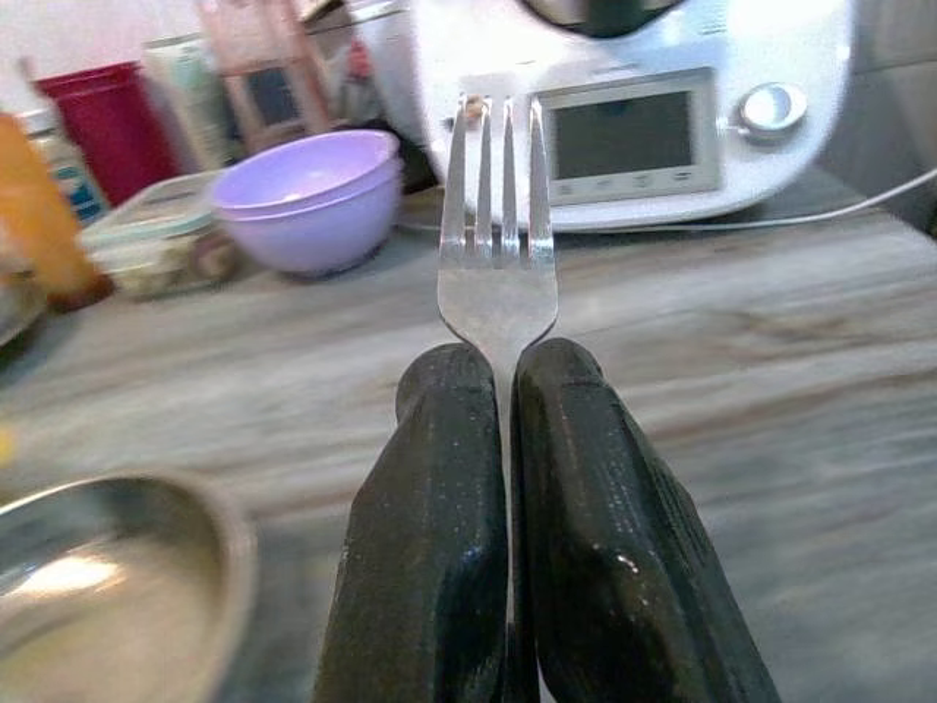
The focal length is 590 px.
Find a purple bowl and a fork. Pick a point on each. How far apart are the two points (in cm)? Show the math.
Purple bowl: at (300, 175), depth ~ 49.8 cm
Fork: at (495, 286), depth ~ 11.7 cm
Offset in the image plane ~ 19.7 cm
Depth offset = 49.8 - 11.7 = 38.1 cm
Total distance = sqrt(offset in the image plane**2 + depth offset**2) = sqrt(19.7**2 + 38.1**2) = 42.9 cm
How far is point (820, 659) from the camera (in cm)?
16.8
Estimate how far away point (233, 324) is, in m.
0.425
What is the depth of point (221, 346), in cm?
40.0
